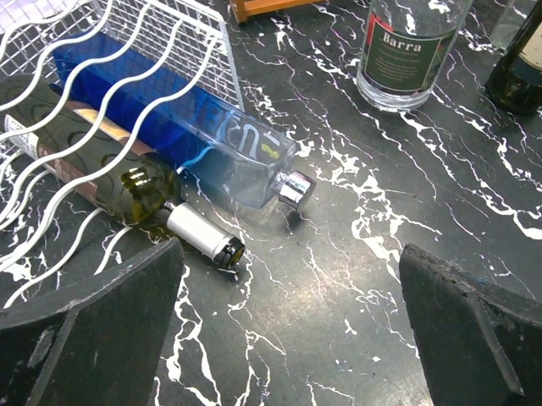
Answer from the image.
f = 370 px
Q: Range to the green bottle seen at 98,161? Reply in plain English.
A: Roughly 33.1 centimeters.
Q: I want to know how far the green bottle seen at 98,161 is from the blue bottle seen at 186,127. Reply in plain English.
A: Approximately 8.2 centimeters.
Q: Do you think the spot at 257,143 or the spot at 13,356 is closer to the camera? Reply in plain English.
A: The spot at 13,356 sits closer.
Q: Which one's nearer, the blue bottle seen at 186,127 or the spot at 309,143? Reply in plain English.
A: The blue bottle seen at 186,127, I think.
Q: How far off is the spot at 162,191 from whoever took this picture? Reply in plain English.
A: It's about 34.0 centimeters away.
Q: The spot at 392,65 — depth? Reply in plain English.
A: Close to 36.5 centimeters.
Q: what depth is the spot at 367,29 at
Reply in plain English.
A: Roughly 36.7 centimeters from the viewpoint.
